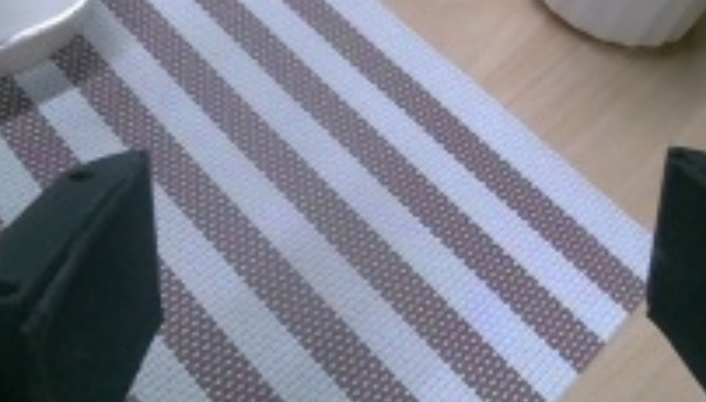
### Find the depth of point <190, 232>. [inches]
Its depth is about 7.0 in.

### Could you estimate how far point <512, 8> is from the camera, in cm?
The camera is 24.7 cm from point <512, 8>.

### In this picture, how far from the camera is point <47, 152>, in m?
Roughly 0.182 m from the viewpoint.

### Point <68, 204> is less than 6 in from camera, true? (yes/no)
yes

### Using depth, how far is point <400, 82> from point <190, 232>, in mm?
I'd say 77 mm.

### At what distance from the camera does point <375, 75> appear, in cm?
Depth: 21.8 cm.

